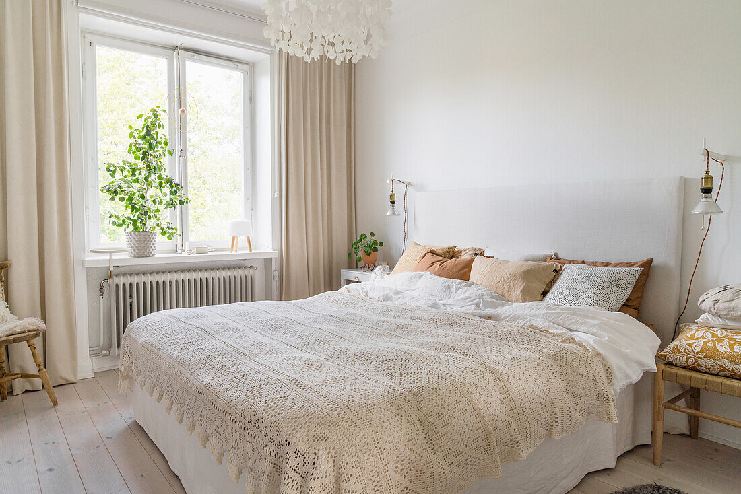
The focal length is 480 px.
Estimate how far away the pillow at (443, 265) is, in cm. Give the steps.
Edge pixels: (417, 262), (470, 271)
Actual size ~ 34.1 cm
Size in the image = sqrt((470 - 417)**2 + (271 - 262)**2) = 54 px
Depth = focal length * actual size / size in the image = 480 * 34.1 / 54 = 303.1 cm
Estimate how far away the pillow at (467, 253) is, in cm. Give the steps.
Edge pixels: (453, 253), (484, 251)
Actual size ~ 21.2 cm
Size in the image = sqrt((484 - 453)**2 + (253 - 251)**2) = 31 px
Depth = focal length * actual size / size in the image = 480 * 21.2 / 31 = 328.3 cm
